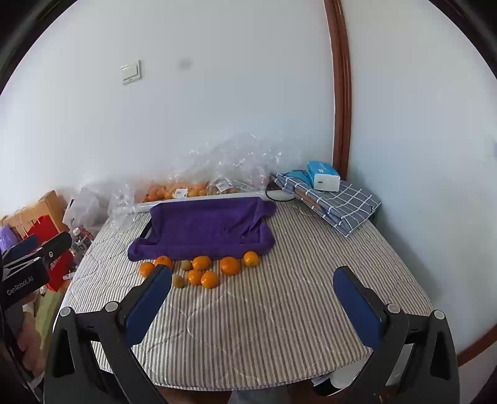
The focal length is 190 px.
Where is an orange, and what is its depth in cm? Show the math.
Position in the image: (230, 265)
Endpoints: (219, 265), (240, 265)
Apparent size = 240 − 219 = 21 px
True size ≈ 4.3 cm
Depth = focal length × true size ÷ apparent size = 190 × 4.3 ÷ 21 = 38.9 cm
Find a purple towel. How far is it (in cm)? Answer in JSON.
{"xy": [218, 229], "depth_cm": 50.9}
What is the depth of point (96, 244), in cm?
48.0
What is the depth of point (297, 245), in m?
0.447
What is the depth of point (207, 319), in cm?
30.3
